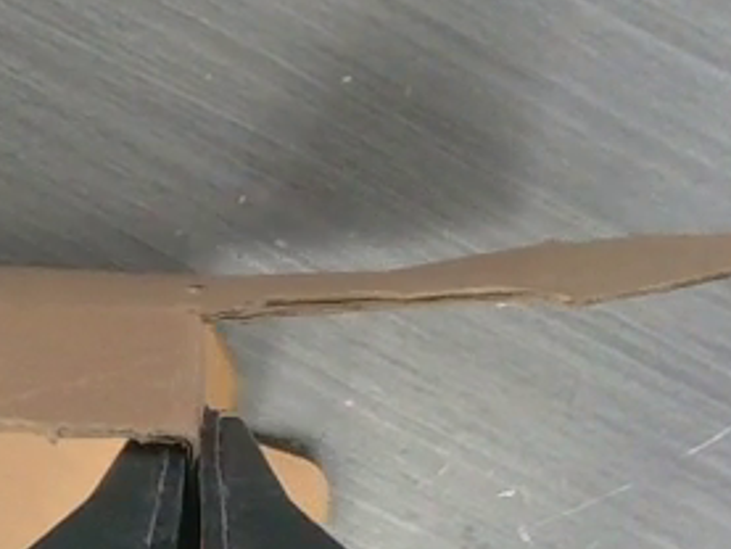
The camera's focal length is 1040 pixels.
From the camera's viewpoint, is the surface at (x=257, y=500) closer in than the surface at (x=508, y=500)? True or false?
True
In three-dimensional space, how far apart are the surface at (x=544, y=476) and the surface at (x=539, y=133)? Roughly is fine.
127 mm
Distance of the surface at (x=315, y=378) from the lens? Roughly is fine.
388 mm
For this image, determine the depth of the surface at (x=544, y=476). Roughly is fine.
401 mm
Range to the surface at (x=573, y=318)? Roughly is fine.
399 mm
